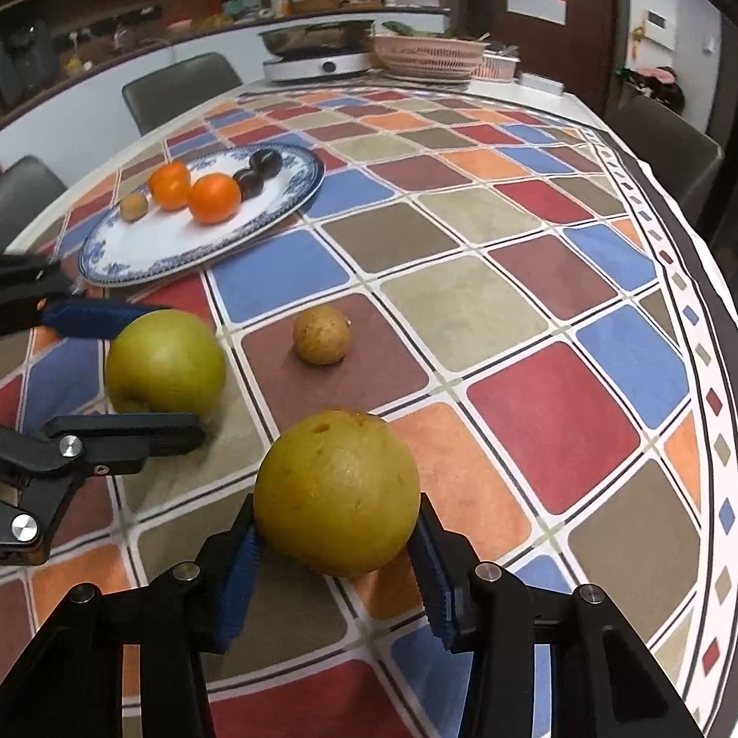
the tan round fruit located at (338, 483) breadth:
4.4 cm
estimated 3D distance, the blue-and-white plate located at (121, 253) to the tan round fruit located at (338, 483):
26.6 cm
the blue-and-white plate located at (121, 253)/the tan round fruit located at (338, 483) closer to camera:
The tan round fruit
